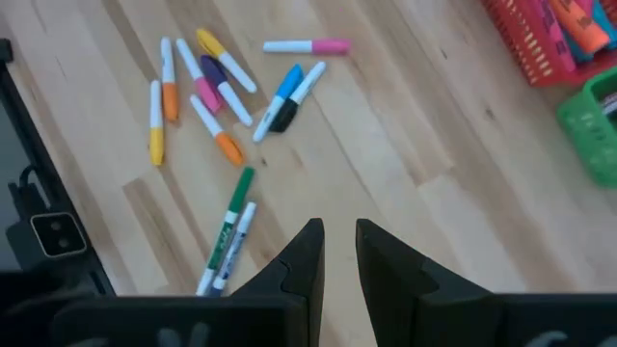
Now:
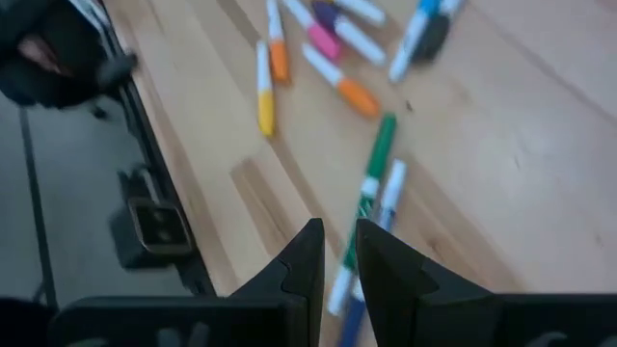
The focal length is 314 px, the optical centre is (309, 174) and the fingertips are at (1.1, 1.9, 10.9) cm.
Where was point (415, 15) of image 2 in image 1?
[275, 98]
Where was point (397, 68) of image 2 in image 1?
[259, 133]
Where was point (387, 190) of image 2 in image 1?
[241, 219]
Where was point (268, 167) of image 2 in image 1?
[157, 190]
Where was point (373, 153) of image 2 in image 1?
[236, 192]
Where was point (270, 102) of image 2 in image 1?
[160, 136]
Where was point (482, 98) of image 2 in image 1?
[309, 167]
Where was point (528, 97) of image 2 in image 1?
[334, 173]
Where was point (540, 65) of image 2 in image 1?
[344, 153]
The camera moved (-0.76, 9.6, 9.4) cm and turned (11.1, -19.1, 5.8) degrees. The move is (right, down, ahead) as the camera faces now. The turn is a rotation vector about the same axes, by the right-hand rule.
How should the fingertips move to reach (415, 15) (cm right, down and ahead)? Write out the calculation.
Same point in image 1: (275, 98)
Lens distortion: small
Without the rotation = (275, 98) rotated by (-11.1, 19.1, -5.8) degrees = (376, 158)
Shift in y = 158 - 15 = 143 px
Pixels from centre = 158 - 174 = -16 px
Depth = (focal length * move down - pixels from centre * move ahead) / shift = (314 * 9.6 - (-16) * 9.4) / 143 = (3014.4 - (-150.4)) / 143 = 3164.8 / 143 = 22.1 cm
Right of the camera = (x - centre x) * depth / focal length = (415 - 309) * 22.1 / 314 = 7.5 cm
Down from the camera = (y - centre y) * depth / focal length = (15 - 174) * 22.1 / 314 = -11.2 cm
From the fingertips = (right, down, depth) - fingertips = (7.5, -11.2, 22.1) - (1.1, 1.9, 10.9) = (6.4, -13.1, 11.2) cm
Would the fingertips close on that exact spot? no
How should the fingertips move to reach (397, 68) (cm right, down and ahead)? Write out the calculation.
Same point in image 1: (259, 133)
Lens distortion: small
Without the rotation = (259, 133) rotated by (-11.1, 19.1, -5.8) degrees = (364, 194)
Shift in y = 194 - 68 = 126 px
Pixels from centre = 194 - 174 = 20 px
Depth = (focal length * move down - pixels from centre * move ahead) / shift = (314 * 9.6 - 20 * 9.4) / 126 = (3014.4 - 188) / 126 = 2826.4 / 126 = 22.4 cm
Right of the camera = (x - centre x) * depth / focal length = (397 - 309) * 22.4 / 314 = 6.3 cm
Down from the camera = (y - centre y) * depth / focal length = (68 - 174) * 22.4 / 314 = -7.6 cm
From the fingertips = (right, down, depth) - fingertips = (6.3, -7.6, 22.4) - (1.1, 1.9, 10.9) = (5.2, -9.5, 11.5) cm
Would the fingertips close on that exact spot? no
